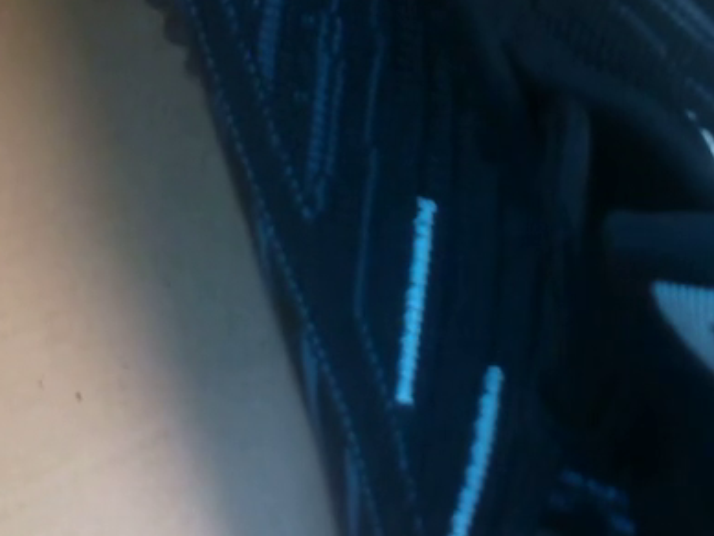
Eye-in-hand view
Camera-to-spot at <188, 516> range? Use inches. Format: JSON
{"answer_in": 8.2}
Does the spot at <81, 454> lie beyond 10 inches of the camera? Format: JSON
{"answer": false}
What's the depth of the spot at <54, 364> in this frame? Use inches. Format: JSON
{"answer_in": 7.8}
